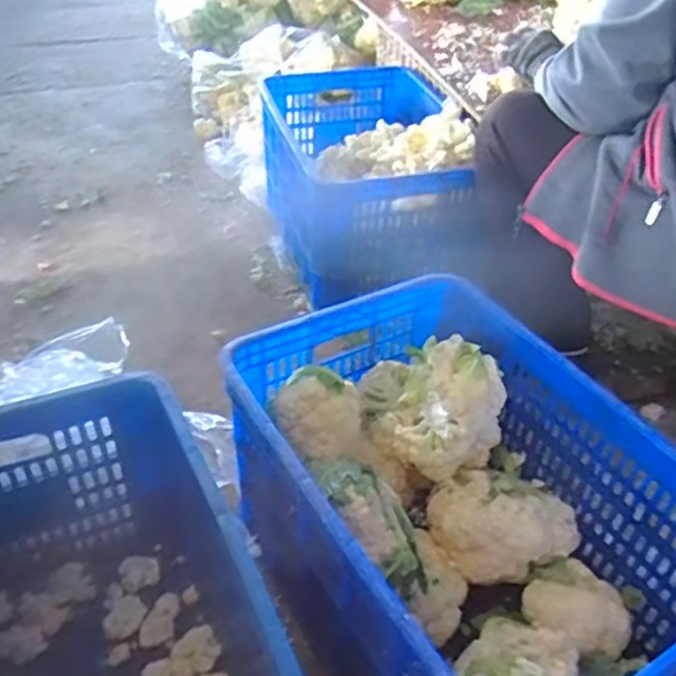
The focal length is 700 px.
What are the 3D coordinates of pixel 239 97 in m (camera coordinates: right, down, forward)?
(-0.245, -0.596, 1.724)

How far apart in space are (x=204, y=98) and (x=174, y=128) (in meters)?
0.110

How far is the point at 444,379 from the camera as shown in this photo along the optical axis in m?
0.851

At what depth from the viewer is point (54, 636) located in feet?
2.487

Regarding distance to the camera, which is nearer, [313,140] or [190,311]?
[190,311]

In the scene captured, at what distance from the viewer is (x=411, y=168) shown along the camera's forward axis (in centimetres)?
118.4

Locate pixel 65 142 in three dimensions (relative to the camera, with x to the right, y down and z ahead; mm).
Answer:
(-681, -488, 1740)

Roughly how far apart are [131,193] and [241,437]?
3.160 ft

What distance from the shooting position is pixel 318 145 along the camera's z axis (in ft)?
4.928

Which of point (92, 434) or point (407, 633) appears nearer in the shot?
point (407, 633)

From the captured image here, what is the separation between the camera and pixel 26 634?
756 millimetres

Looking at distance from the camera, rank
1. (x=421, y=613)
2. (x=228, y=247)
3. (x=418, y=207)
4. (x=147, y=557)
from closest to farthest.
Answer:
(x=421, y=613) < (x=147, y=557) < (x=418, y=207) < (x=228, y=247)

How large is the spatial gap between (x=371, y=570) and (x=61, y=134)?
62.28 inches

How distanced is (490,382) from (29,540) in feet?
1.861

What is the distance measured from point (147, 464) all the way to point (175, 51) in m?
1.666

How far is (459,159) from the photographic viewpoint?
1159 millimetres

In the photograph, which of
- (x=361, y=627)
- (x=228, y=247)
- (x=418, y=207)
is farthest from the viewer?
(x=228, y=247)

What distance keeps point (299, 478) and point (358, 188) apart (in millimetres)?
598

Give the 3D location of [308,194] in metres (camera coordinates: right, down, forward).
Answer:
(-0.050, -0.241, 1.166)

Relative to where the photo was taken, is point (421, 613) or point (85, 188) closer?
point (421, 613)

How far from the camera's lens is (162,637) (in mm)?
775

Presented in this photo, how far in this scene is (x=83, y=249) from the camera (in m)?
1.345

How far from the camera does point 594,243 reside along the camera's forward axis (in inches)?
34.00
